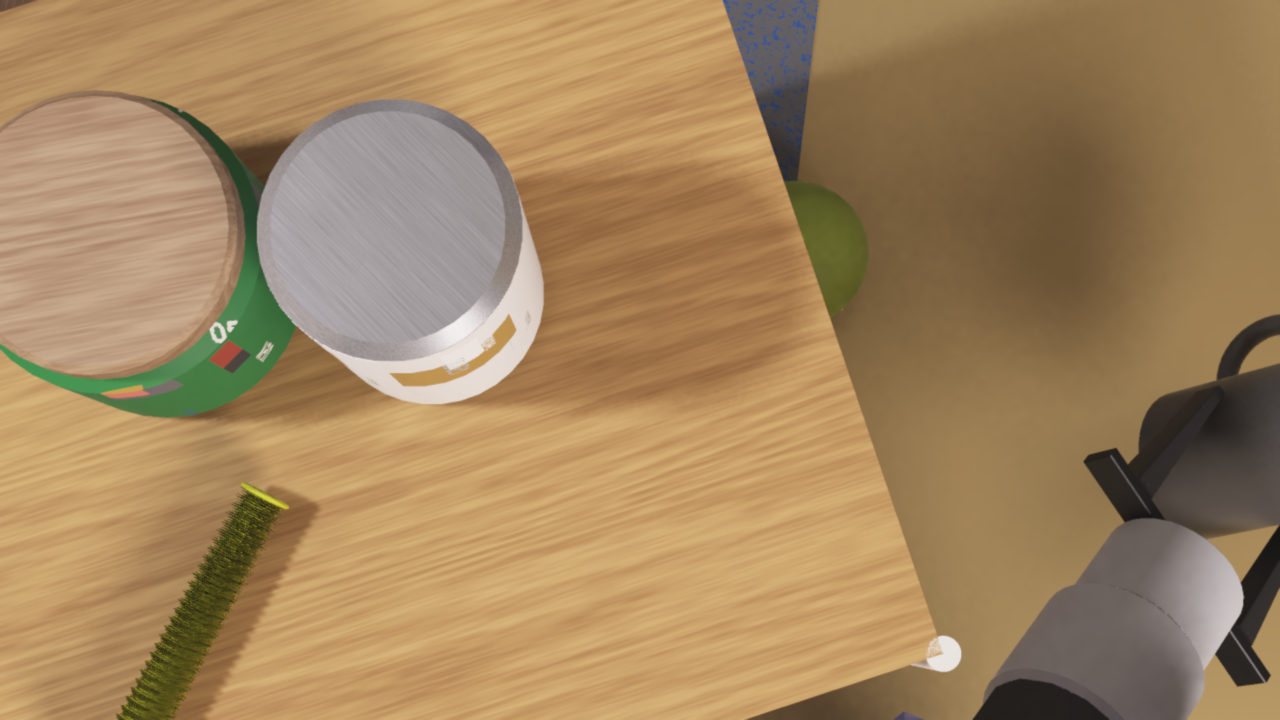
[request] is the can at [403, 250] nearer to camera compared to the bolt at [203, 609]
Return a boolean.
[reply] true
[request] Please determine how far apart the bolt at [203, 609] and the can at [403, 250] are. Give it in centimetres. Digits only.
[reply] 15.2
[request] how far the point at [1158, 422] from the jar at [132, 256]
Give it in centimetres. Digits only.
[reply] 58.3
